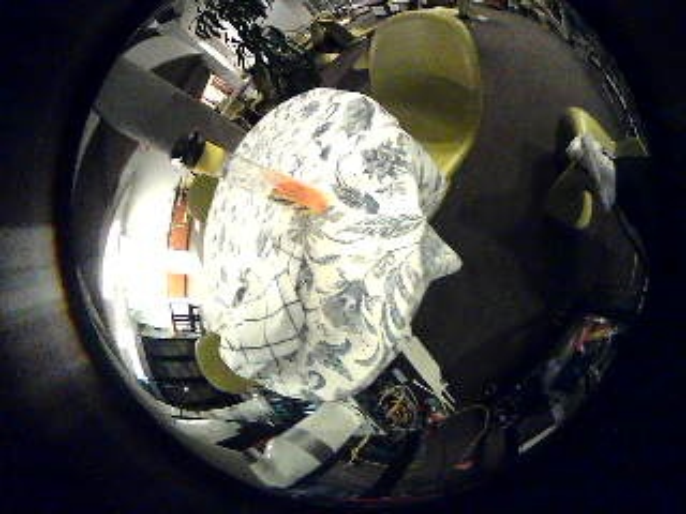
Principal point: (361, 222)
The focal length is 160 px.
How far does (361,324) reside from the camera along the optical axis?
0.201 m

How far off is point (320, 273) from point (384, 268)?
4.29 inches

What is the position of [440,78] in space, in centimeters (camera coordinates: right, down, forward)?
(24.6, -44.1, 38.7)

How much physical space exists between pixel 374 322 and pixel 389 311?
0.091 ft

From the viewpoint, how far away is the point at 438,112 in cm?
48.4

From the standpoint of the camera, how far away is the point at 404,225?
0.692 feet

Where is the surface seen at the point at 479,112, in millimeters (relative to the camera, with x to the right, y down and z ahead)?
(366, -326, 388)

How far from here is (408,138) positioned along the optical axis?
274 mm

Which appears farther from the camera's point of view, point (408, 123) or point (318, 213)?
point (408, 123)

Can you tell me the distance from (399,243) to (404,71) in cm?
61.4

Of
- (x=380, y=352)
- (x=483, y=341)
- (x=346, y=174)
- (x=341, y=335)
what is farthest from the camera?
(x=483, y=341)

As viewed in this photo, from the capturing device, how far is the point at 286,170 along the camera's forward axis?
359mm

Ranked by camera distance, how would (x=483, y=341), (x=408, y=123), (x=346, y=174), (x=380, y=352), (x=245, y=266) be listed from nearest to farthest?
(x=380, y=352), (x=346, y=174), (x=245, y=266), (x=408, y=123), (x=483, y=341)

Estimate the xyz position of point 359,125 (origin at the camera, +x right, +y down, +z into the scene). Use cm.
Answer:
(-1.0, -17.4, 29.0)

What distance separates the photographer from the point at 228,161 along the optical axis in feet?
0.462

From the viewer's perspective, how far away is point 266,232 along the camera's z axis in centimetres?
33.3

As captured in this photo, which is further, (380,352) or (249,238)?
(249,238)

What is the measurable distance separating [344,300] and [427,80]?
665mm

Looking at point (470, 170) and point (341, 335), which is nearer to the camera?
point (341, 335)

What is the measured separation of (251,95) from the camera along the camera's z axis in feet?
7.588

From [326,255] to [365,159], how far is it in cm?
17.1

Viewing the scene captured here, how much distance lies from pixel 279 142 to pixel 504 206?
46.66 inches

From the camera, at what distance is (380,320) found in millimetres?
192
